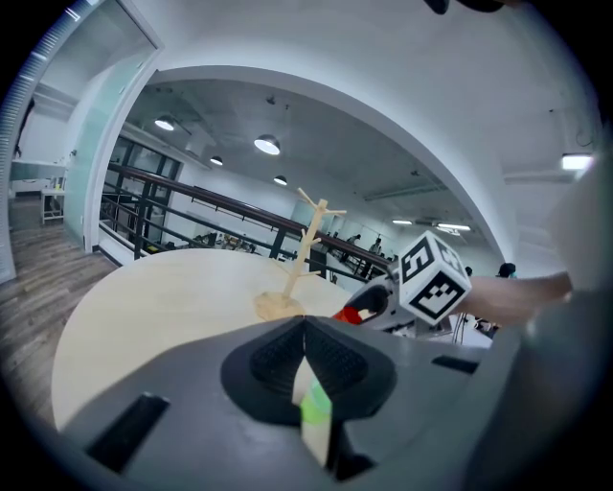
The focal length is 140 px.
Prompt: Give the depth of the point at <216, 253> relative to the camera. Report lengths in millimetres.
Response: 595

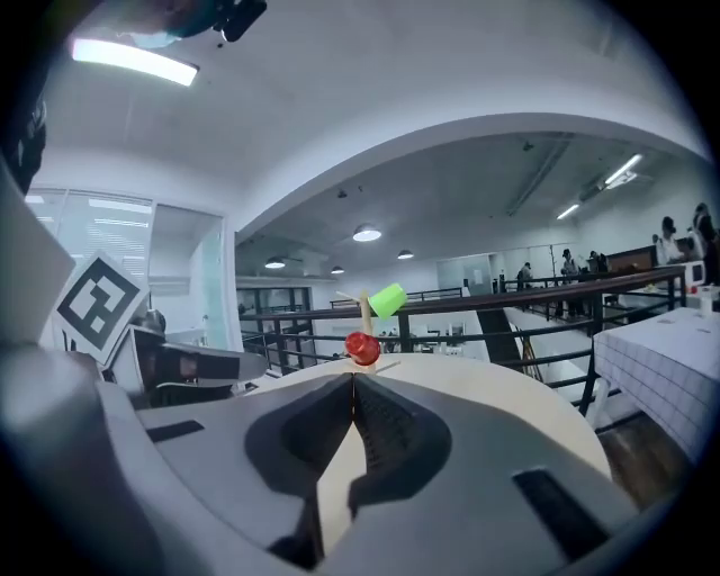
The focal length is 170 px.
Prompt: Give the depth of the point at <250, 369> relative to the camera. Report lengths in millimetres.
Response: 157

